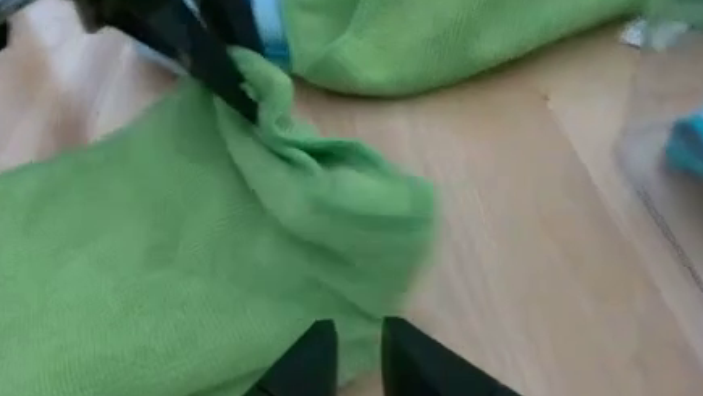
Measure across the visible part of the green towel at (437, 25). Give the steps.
Real size ≈ 16.2 cm
Edge pixels: (286, 25), (595, 25)
Size in pixels = 595 − 286 = 309 px
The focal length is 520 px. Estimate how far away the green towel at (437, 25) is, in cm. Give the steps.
Distance from the camera = focal length × real size ÷ size in pixels = 520 × 16.2 ÷ 309 = 27.3 cm
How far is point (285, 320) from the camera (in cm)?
16.9
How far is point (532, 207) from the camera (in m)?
0.206
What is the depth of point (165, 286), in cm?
18.7
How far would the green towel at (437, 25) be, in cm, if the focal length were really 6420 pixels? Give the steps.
Distance from the camera = focal length × real size ÷ size in pixels = 6420 × 16.2 ÷ 309 = 336.6 cm
